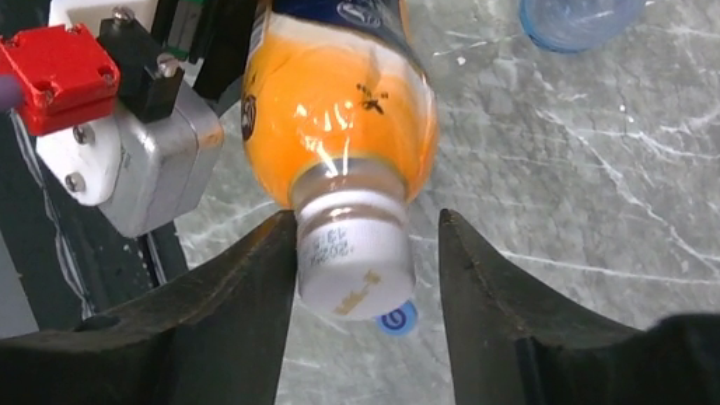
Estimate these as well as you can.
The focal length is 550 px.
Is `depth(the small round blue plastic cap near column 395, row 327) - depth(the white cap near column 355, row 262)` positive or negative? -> positive
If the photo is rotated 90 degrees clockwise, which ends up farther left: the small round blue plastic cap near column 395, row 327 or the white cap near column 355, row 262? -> the small round blue plastic cap
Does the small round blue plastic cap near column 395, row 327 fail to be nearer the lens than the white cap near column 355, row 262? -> yes
